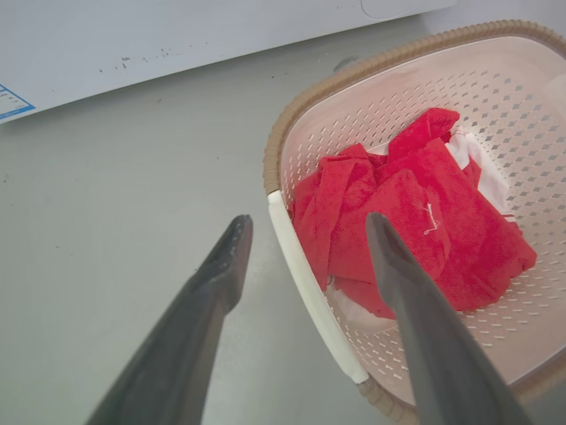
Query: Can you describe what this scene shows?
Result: A pale, perforated basket with a tan woven-looking rim sits on a plain greyish surface, holding crumpled red fabric and some white material. A white object with a blue-marked label runs along the top left. Two dark gripper fingers reach in from the bottom of the view.
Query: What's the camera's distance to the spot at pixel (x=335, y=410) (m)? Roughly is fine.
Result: 0.30
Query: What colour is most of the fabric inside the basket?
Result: Red
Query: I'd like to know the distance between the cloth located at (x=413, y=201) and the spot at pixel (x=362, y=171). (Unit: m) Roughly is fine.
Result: 0.06
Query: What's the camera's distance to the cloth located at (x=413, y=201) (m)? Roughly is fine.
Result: 0.27
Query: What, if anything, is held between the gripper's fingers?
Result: Nothing; the fingers are open
